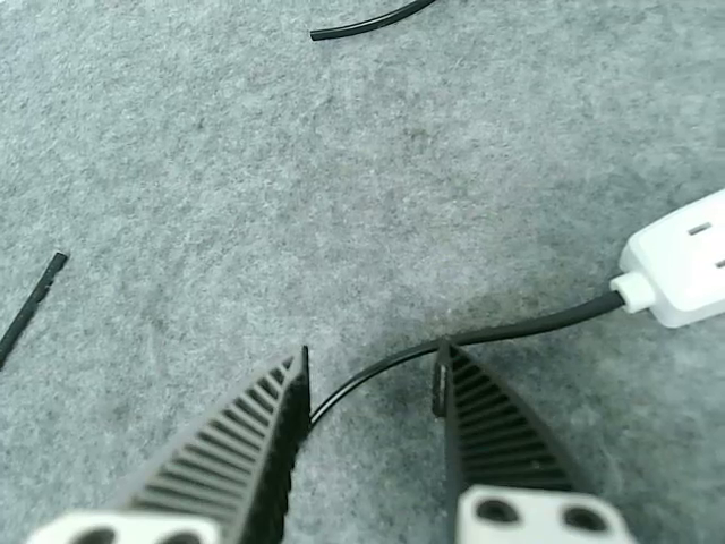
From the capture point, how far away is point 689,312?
0.141 m

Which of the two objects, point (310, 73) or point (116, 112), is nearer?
point (310, 73)

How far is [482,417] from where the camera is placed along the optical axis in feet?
0.330

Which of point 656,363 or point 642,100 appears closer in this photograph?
point 656,363

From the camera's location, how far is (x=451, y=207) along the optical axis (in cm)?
19.2

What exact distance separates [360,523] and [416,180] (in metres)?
0.123

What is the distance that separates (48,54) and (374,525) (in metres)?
0.321

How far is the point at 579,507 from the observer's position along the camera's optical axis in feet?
0.248

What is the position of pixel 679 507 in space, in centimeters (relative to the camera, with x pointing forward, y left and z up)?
(13.7, -8.6, -6.3)

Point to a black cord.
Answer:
[532,325]

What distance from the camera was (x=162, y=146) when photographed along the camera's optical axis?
0.809ft

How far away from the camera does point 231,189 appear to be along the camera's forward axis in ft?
0.735

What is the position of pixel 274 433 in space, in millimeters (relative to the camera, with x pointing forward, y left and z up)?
(96, 16, -30)

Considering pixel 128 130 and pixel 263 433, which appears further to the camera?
pixel 128 130

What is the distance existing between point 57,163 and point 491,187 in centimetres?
21.7

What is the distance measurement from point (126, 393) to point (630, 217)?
19.3 cm

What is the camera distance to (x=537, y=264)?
17.5 centimetres

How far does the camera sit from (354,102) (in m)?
0.227
